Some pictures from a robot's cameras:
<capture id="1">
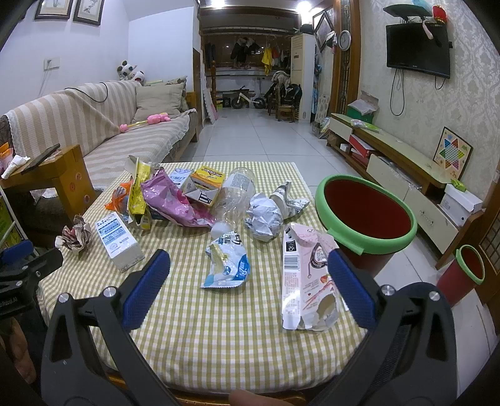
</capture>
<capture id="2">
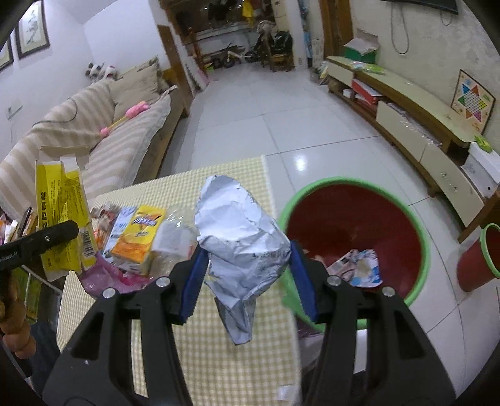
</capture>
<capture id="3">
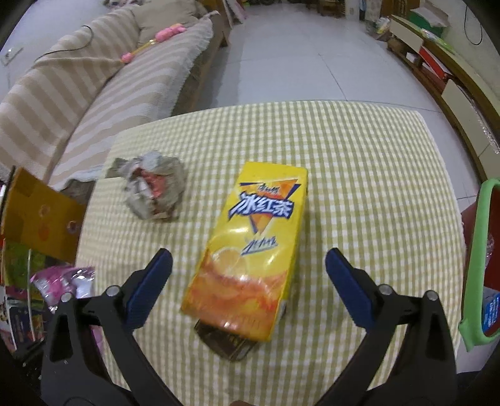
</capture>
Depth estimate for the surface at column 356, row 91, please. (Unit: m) approx. 0.830 m
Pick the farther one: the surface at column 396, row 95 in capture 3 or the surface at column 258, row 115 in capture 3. the surface at column 396, row 95 in capture 3
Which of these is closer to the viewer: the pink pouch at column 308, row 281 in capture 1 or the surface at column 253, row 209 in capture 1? the pink pouch at column 308, row 281 in capture 1
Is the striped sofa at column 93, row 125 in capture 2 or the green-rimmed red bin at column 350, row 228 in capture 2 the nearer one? the green-rimmed red bin
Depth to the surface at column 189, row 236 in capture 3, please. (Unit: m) approx. 0.184 m
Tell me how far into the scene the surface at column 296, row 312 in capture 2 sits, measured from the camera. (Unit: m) approx. 0.208 m
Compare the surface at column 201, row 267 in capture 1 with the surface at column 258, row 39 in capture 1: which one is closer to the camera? the surface at column 201, row 267 in capture 1
